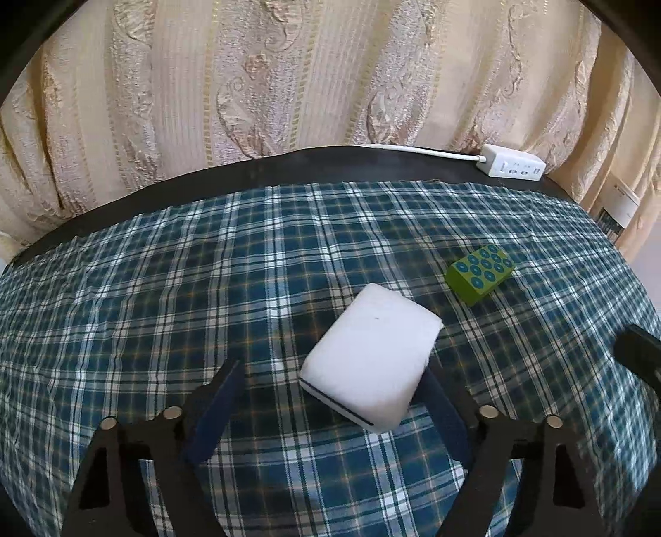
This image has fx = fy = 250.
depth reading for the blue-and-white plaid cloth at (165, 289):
153 mm
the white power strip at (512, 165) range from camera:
293 mm
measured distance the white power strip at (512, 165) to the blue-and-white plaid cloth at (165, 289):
471 mm
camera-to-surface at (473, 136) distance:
286 mm
